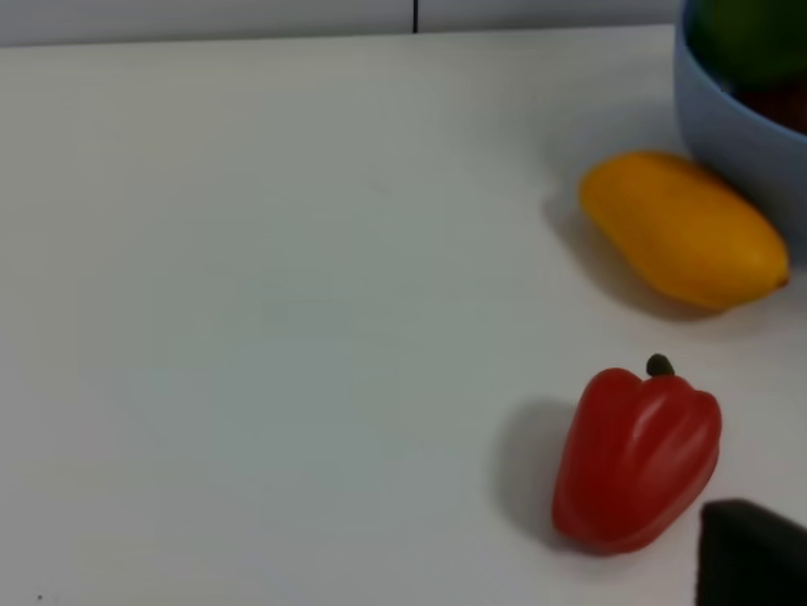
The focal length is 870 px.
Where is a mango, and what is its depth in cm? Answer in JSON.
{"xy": [682, 231], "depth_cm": 39.7}
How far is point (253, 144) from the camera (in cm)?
50.3
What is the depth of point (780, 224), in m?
0.423
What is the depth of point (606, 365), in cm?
39.8
